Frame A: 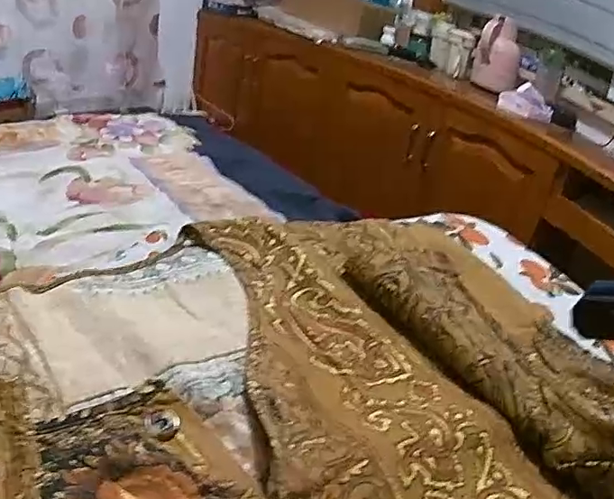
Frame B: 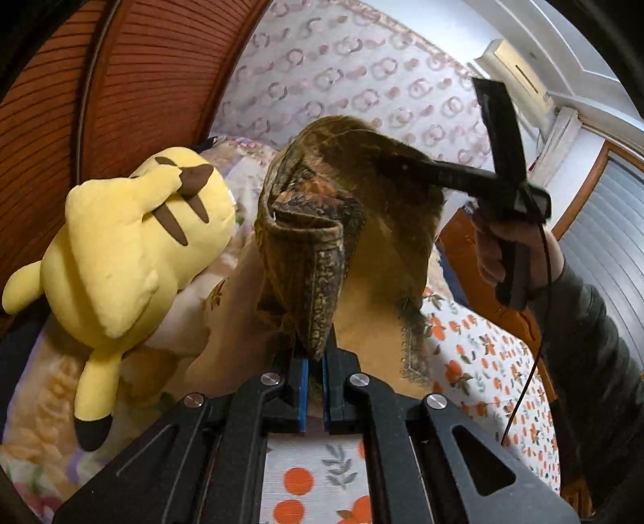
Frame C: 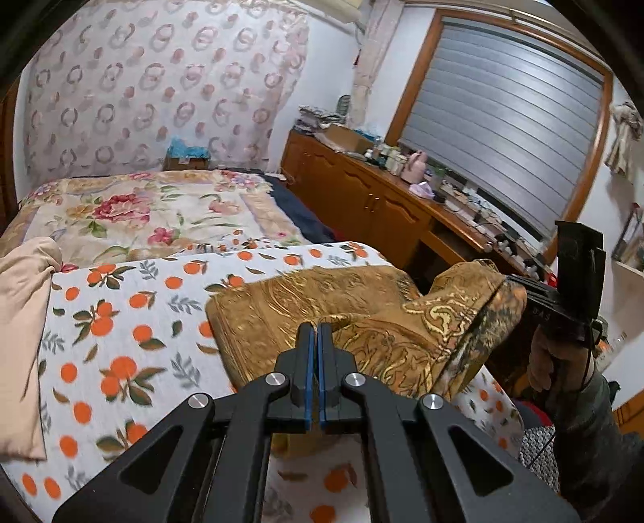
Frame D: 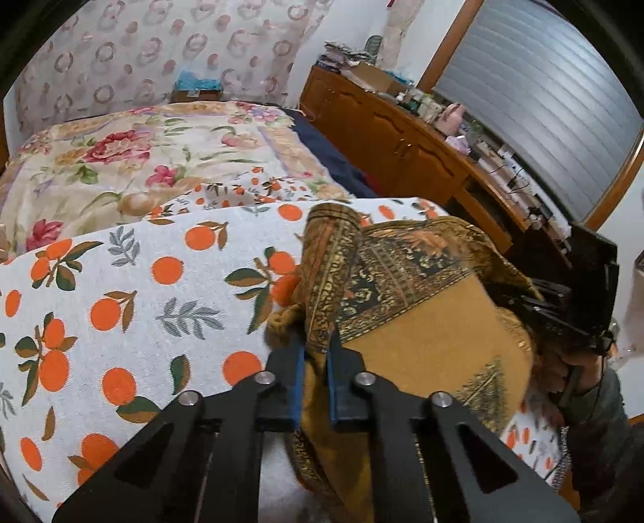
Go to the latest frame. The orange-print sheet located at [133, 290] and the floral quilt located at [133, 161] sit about 65 cm from each other.
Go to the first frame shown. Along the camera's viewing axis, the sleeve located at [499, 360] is 27 cm out.
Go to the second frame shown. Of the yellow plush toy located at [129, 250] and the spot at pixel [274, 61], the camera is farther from the spot at pixel [274, 61].
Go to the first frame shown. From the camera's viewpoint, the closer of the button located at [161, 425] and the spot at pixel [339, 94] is the button located at [161, 425].
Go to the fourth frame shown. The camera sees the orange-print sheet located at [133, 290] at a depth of 11 cm.
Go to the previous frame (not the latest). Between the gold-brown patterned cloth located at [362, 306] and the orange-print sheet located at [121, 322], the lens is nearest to the orange-print sheet.
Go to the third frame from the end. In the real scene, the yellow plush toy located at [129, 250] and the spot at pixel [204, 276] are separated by 28 cm, point to point.
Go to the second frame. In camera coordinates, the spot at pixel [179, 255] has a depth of 30 cm.
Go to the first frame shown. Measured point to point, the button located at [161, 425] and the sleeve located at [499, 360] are 17 cm apart.
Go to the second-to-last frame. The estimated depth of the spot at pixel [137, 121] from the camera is 110 cm.
